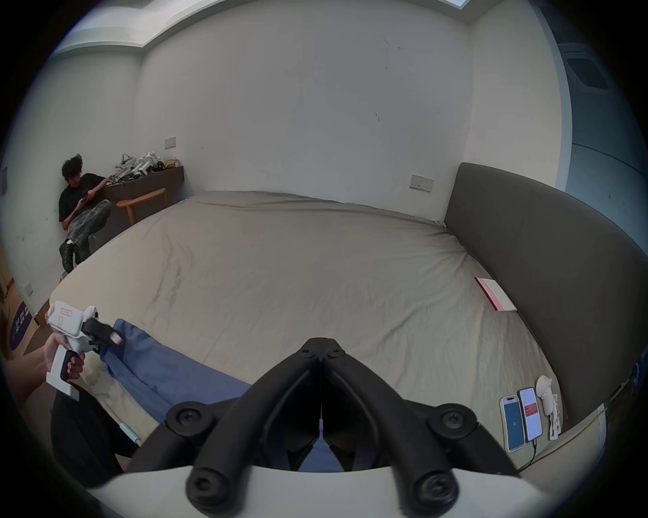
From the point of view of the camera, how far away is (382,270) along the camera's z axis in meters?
0.66

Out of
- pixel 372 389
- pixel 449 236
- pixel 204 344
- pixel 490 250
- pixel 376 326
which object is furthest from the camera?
pixel 449 236

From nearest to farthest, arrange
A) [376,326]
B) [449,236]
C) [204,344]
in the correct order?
[204,344], [376,326], [449,236]

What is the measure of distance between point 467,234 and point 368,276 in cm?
80.8

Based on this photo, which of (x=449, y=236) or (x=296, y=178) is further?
(x=296, y=178)

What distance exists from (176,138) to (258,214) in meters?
1.31

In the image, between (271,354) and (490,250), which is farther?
(490,250)

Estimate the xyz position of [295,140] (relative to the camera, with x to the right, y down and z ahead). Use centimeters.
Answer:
(-20.0, -82.0, 115.1)

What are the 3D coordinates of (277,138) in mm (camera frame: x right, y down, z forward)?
(-327, -849, 1153)

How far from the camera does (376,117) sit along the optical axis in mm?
1007

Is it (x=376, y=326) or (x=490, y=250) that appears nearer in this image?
(x=376, y=326)

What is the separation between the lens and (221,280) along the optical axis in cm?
52.2

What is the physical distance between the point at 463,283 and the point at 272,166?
4.495ft

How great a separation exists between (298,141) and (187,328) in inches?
49.82

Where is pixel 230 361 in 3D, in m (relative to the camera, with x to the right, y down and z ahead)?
(-0.189, 0.206, 0.322)

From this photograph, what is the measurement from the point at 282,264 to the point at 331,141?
97.3cm

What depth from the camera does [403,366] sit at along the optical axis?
352 millimetres

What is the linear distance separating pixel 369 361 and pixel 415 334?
0.509ft

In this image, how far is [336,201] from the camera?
1.35 meters

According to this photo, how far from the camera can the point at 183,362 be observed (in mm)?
287

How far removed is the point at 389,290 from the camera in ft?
1.87

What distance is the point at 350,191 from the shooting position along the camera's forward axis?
1.30 metres

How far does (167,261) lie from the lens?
552mm
